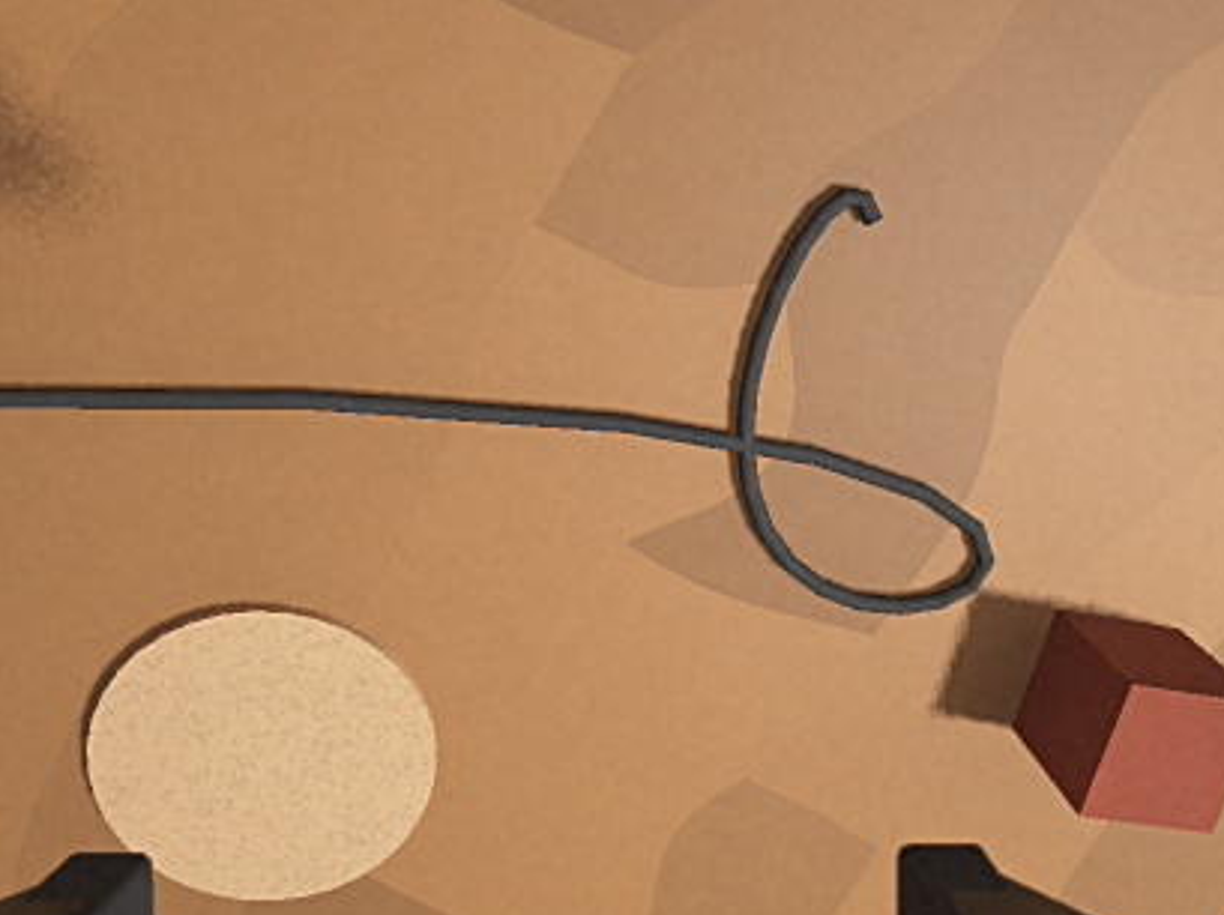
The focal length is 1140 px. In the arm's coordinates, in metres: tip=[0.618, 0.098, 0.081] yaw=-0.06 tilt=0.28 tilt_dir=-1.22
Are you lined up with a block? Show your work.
Block: pixel (1135, 722)
Going straight down, the gripper lands at: (497, 376)
Error right in the image ≈ 0.152 m
Error up in the image ≈ -0.085 m
Image right, in the arm's axes = (cos(yaw), sin(yaw)) = (cos(-0.06), sin(-0.06)) = (0.998, -0.060)
Image up, in the arm's axes = (-sin(yaw), cos(yaw)) = (0.060, 0.998)
Move = error right × image right + error up × image up = 0.152 × (0.998, -0.060) + (-0.085) × (0.060, 0.998) = (0.147, -0.094) m
Goal = tip + move = (0.618, 0.098) + (0.147, -0.094) = (0.765, 0.004) m
Distance to move = √(0.147² + (-0.094)²) = 0.174 m
Lined up (within 0.02 m)? 0.174 ≥ 0.02, so no
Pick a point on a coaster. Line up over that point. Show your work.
Coaster: pixel (261, 752)
Going straight down, the gripper lands at: (497, 376)
Error right in the image ≈ -0.066 m
Error up in the image ≈ -0.097 m
Image right, in the arm's axes = (cos(yaw), sin(yaw)) = (cos(-0.06), sin(-0.06)) = (0.998, -0.060)
Image up, in the arm's axes = (-sin(yaw), cos(yaw)) = (0.060, 0.998)
Move = error right × image right + error up × image up = -0.066 × (0.998, -0.060) + (-0.097) × (0.060, 0.998) = (-0.072, -0.093) m
Goal = tip + move = (0.618, 0.098) + (-0.072, -0.093) = (0.546, 0.005) m
Distance to move = √((-0.072)² + (-0.093)²) = 0.118 m
Already lined up (within 0.02 m)? 0.118 ≥ 0.02, so no
